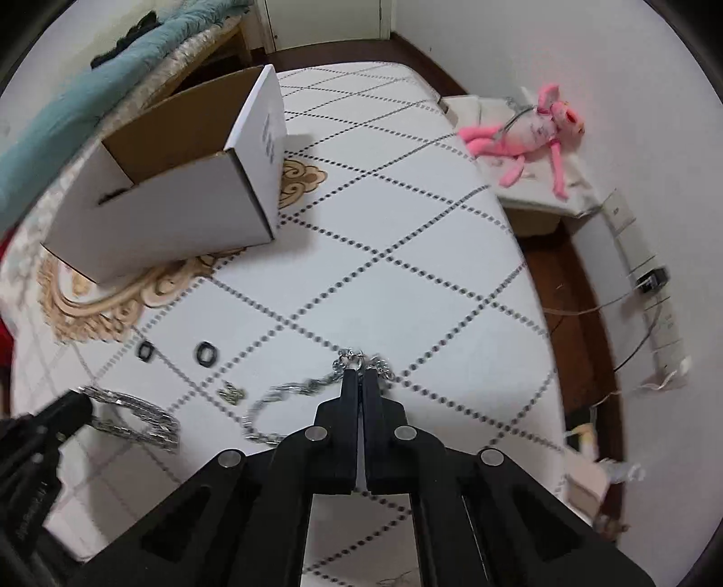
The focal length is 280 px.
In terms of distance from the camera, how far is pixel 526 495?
4.9 centimetres

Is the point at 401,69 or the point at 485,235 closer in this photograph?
the point at 485,235

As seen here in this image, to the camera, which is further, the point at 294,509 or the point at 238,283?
the point at 238,283

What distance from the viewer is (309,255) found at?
0.153 m

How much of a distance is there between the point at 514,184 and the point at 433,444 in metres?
0.597

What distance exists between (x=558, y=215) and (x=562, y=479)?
0.634 metres

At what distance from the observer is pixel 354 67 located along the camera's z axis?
9.93 inches

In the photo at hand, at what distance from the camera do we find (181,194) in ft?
0.345

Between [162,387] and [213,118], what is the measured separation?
0.201 meters

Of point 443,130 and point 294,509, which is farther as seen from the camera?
point 443,130

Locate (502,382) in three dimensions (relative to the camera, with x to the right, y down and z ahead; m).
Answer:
(0.071, 0.038, 0.123)

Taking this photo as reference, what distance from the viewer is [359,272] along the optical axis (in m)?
0.147

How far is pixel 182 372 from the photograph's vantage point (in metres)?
0.130

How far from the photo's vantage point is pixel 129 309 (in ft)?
0.475

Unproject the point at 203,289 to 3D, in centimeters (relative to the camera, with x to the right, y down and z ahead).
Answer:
(-9.4, -1.0, 14.8)

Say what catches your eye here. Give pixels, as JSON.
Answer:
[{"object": "thin silver chain", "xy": [307, 388]}]

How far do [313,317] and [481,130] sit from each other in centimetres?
65.7

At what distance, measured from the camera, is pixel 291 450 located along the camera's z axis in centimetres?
6.9
